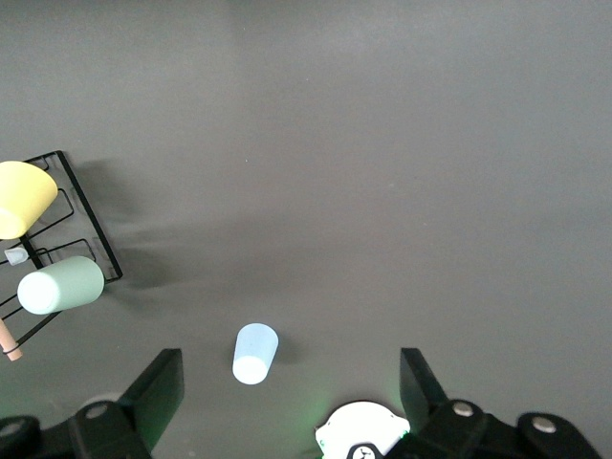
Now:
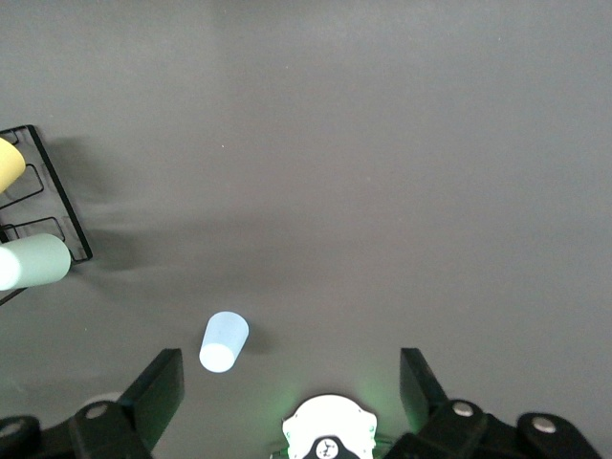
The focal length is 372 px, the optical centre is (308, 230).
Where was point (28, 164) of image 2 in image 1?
[59, 189]
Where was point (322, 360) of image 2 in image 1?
[353, 366]
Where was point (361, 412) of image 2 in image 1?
[394, 417]
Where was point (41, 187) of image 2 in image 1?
[71, 211]
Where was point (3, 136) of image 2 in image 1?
[34, 163]
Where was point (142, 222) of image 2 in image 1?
[169, 239]
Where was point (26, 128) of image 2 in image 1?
[55, 154]
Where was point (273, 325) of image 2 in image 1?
[302, 334]
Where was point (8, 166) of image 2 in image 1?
[41, 193]
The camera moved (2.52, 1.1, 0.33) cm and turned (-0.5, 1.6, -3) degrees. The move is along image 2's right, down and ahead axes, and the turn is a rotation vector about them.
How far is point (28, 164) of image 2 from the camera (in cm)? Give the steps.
Same point in image 1: (59, 189)
Lens distortion: small
With the camera's turn undone = (59, 189) rotated by (0.5, -1.6, 3) degrees = (46, 171)
Shift in x = 46 - 28 = 18 px
Pixels from centre = 46 - 308 = -262 px
Depth = (focal length × move right - pixels from centre × move ahead) / shift = (372 × 2.52 - (-262) × 0.33) / 18 = (937.44 - (-86.46)) / 18 = 1023.9 / 18 = 56.9 cm
